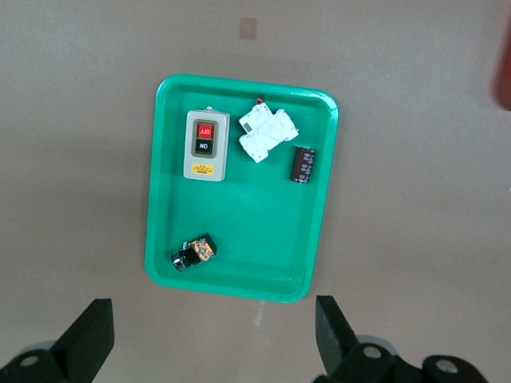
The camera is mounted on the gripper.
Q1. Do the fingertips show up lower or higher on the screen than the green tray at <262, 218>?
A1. lower

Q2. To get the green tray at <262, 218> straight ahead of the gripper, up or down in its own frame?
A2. down

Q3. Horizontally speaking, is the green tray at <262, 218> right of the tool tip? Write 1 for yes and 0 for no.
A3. 1

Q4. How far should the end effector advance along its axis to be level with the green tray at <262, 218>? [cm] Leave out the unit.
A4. 37.9

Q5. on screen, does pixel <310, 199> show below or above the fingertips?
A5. above

